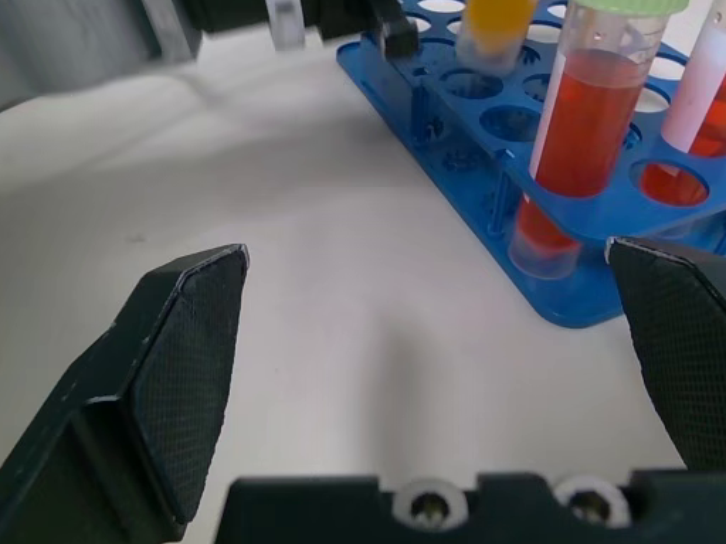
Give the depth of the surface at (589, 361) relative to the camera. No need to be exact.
19 centimeters

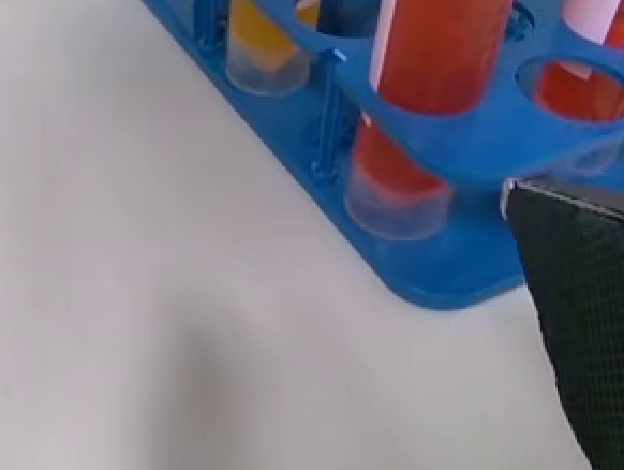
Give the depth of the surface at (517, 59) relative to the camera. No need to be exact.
21 centimeters

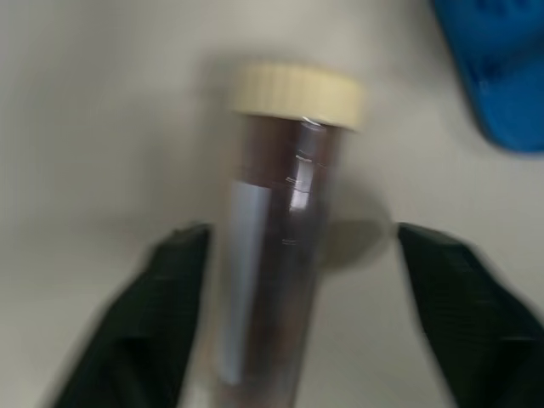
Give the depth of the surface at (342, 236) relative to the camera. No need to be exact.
10 centimeters

